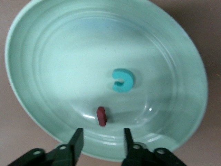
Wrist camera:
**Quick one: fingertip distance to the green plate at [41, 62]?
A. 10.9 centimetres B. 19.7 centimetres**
A

